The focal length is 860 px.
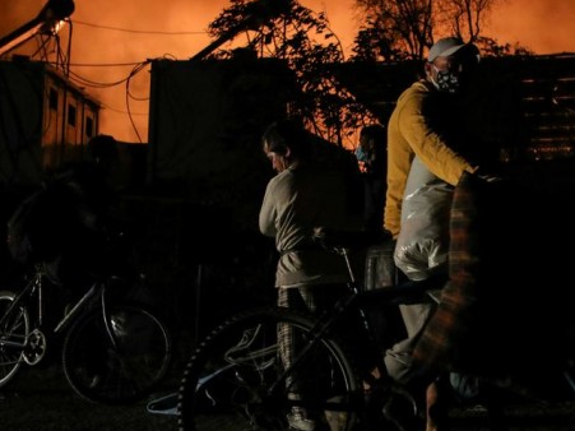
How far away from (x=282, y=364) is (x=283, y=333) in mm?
138

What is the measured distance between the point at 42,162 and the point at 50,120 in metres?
1.33

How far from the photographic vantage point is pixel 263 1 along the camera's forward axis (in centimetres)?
1182

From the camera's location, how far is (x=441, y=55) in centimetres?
387

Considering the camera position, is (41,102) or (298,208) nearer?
(298,208)

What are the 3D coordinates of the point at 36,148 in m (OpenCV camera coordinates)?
(-6.55, -1.78, 23.29)

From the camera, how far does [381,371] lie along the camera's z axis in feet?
11.7

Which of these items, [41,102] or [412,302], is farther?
[41,102]

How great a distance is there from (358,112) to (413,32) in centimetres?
568

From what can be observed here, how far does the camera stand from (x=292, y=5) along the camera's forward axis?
40.4 ft

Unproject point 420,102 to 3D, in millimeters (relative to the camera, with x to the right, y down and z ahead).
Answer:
(584, -498, 3738)

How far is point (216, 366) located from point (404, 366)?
82cm

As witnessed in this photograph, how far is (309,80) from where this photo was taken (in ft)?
41.3

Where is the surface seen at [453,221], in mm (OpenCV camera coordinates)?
(635, 23, 3256)

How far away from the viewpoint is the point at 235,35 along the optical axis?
12.0 metres

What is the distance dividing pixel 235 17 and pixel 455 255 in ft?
29.9

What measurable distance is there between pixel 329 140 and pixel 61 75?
13569 millimetres

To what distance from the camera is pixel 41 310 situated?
6.94 m

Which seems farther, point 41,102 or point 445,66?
point 41,102

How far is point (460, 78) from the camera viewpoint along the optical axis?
386 centimetres

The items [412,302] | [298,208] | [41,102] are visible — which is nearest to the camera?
[412,302]

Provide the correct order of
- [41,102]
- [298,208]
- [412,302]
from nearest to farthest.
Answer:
[412,302], [298,208], [41,102]

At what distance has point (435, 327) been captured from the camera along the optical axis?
326 centimetres
